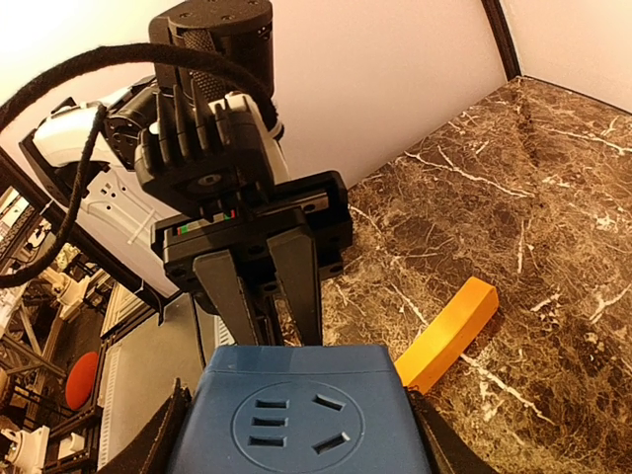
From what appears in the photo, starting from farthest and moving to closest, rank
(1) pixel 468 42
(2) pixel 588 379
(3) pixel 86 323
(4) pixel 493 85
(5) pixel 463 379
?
(3) pixel 86 323 → (4) pixel 493 85 → (1) pixel 468 42 → (5) pixel 463 379 → (2) pixel 588 379

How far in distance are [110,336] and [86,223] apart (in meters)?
0.385

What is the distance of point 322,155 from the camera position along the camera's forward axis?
2.116 ft

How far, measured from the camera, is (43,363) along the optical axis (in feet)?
8.094

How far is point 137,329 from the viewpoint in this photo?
2.470ft

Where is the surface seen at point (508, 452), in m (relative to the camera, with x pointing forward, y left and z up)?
(0.238, -0.192, -0.204)

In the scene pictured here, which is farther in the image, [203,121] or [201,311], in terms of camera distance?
[201,311]

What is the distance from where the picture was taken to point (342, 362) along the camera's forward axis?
0.312 feet

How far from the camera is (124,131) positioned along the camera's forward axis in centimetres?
21.1

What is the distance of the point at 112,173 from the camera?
398 mm

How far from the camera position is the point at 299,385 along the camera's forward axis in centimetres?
8.6

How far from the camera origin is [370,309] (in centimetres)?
44.8

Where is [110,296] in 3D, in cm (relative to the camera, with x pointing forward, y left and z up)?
(107.6, 71.3, -21.4)

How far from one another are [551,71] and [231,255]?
762 millimetres

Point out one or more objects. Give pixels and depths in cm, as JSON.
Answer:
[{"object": "blue socket", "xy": [308, 427], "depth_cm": 7.1}]

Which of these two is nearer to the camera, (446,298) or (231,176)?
(231,176)

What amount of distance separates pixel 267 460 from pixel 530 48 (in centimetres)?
83.3

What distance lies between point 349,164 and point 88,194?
0.481m
